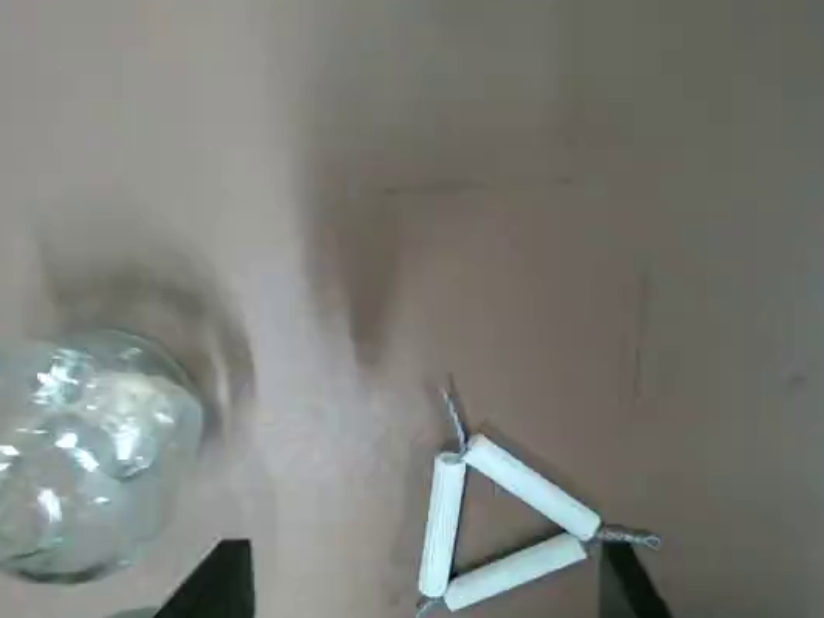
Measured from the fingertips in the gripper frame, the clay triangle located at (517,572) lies 2.8 cm to the right, 4.0 cm down and 6.7 cm forward.
